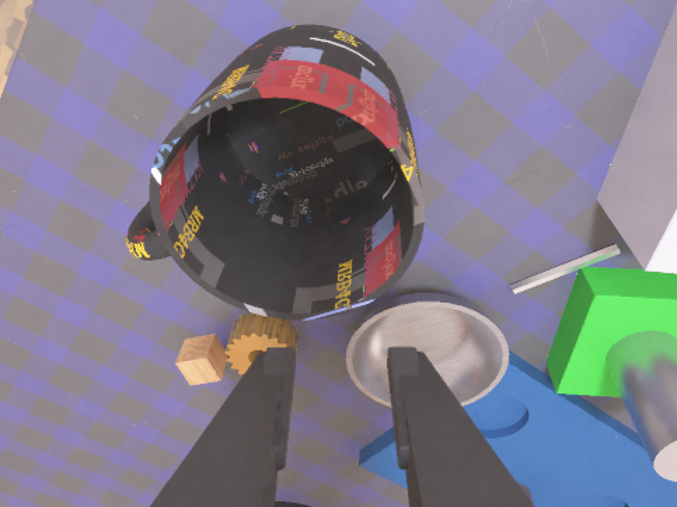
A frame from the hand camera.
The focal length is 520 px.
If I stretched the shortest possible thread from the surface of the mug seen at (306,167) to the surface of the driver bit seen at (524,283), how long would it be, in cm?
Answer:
9.0
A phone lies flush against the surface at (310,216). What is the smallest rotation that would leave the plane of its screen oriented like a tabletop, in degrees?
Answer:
87
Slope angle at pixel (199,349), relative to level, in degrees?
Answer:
90
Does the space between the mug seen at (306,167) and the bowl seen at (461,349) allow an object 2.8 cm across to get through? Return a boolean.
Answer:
True
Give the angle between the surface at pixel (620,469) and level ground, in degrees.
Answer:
0
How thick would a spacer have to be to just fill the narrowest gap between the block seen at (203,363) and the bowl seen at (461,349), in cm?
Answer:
7.4
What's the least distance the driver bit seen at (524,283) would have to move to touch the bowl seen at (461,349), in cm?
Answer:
1.8
